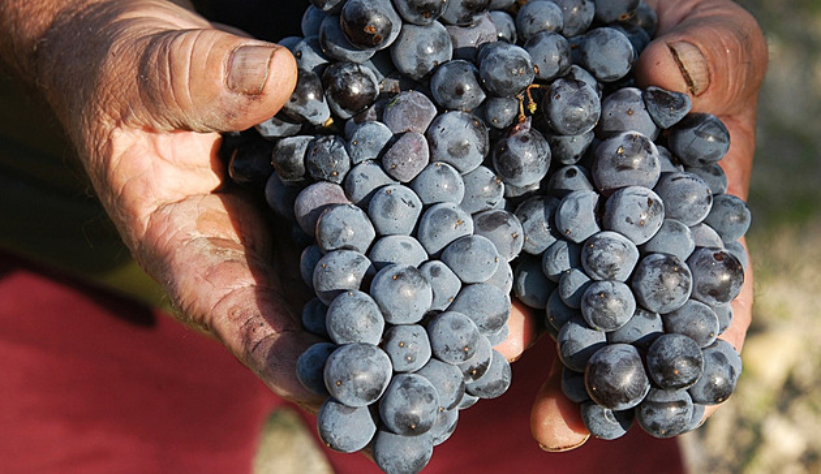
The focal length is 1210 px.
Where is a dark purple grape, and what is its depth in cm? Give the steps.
Location: (626, 163)
Endpoints: (590, 171), (657, 154)
Size in pixels = √((657 − 590)² + (171 − 154)²) = 69 px
Actual size ≈ 1.7 cm
Depth = focal length × actual size / size in pixels = 1210 × 1.7 / 69 = 29.8 cm
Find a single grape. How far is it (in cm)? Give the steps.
Location: (357, 374)
Endpoints: (325, 384), (390, 363)
Size in pixels = √((390 − 325)² + (384 − 363)²) = 68 px
Actual size ≈ 1.5 cm
Depth = focal length × actual size / size in pixels = 1210 × 1.5 / 68 = 26.7 cm
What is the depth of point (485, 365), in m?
0.287
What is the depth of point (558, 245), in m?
0.301
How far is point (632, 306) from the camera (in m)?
0.290
